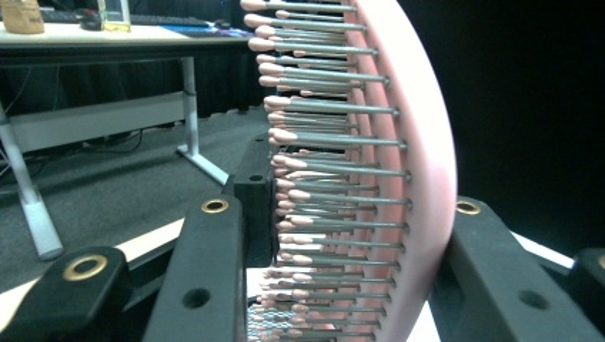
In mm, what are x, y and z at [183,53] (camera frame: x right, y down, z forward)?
(-378, -374, 977)

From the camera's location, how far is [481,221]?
2.88 inches

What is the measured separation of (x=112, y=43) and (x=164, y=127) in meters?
1.407

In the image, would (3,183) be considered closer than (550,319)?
No

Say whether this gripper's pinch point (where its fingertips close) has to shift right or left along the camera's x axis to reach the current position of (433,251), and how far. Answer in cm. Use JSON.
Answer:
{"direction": "right", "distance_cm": 1.9}

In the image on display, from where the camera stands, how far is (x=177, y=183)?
1611 mm

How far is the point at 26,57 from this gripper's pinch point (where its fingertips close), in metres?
0.923

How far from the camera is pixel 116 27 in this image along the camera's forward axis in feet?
3.300

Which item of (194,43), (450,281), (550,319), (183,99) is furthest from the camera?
(183,99)

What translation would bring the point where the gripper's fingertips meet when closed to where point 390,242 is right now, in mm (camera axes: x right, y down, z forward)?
(11, 15, -37)

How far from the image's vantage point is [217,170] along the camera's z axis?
1682 mm

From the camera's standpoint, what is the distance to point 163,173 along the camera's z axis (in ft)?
5.494

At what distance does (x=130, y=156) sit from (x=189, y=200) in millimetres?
582

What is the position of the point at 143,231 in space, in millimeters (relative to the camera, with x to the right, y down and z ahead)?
(-664, 252, 1287)

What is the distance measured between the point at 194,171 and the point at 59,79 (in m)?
0.767

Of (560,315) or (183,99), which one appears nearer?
(560,315)

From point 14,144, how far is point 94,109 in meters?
0.319

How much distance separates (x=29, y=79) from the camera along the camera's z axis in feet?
4.560

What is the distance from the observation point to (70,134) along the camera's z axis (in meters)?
1.353

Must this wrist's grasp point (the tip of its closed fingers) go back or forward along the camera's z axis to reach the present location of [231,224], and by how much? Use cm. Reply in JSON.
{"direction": "back", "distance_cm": 4.1}

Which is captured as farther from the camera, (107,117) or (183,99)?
(183,99)

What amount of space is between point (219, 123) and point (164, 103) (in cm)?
73.5

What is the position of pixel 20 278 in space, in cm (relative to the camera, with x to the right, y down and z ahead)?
(-95.6, 36.5, 104.4)

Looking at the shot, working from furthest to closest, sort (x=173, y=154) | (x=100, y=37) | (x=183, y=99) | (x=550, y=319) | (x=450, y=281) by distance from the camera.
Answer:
(x=173, y=154) → (x=183, y=99) → (x=100, y=37) → (x=450, y=281) → (x=550, y=319)

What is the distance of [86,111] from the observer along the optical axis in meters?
1.362

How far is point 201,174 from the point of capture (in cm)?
170.9
